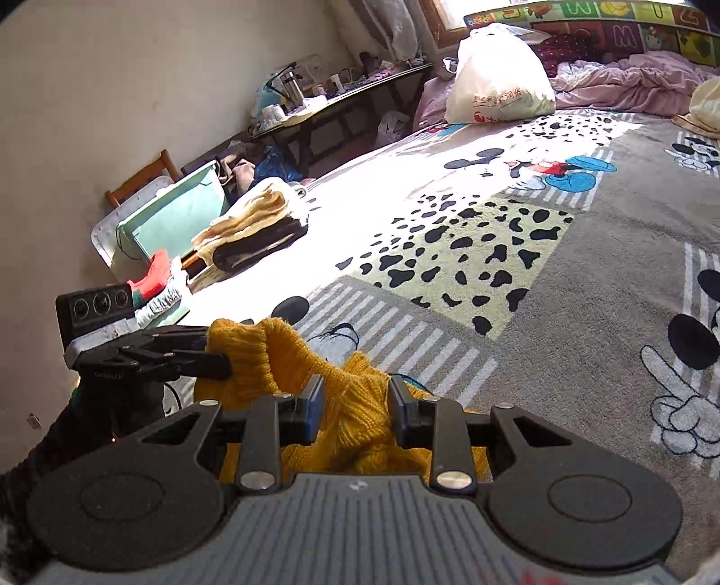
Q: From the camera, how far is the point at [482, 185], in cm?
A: 54.3 centimetres.
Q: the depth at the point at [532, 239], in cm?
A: 38.2 centimetres.
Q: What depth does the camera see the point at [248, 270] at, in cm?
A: 65.6 centimetres.
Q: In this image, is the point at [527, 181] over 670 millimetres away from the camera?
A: No.
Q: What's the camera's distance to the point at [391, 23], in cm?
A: 128.1 centimetres.
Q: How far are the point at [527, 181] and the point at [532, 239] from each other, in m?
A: 0.184 metres.
